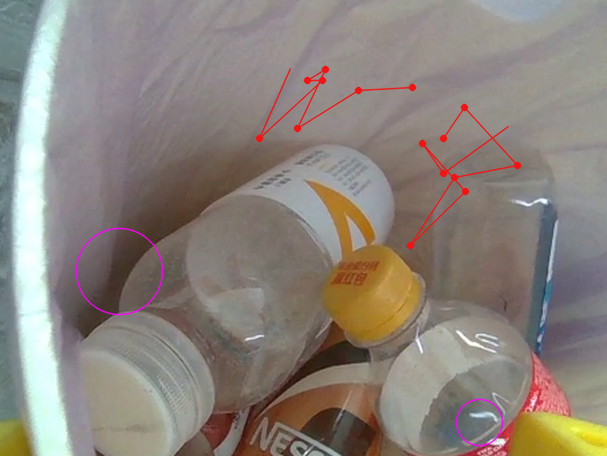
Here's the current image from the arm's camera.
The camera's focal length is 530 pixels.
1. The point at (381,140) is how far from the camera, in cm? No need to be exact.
27
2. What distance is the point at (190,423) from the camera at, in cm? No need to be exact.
14
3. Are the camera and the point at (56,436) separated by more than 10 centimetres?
No
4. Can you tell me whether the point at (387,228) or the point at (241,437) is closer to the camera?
point at (241,437)
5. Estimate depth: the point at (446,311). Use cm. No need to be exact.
18
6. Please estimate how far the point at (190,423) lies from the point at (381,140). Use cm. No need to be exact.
18
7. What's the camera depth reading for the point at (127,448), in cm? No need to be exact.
13
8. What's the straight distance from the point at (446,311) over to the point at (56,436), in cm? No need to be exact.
14
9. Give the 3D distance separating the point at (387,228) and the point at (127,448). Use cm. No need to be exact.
15
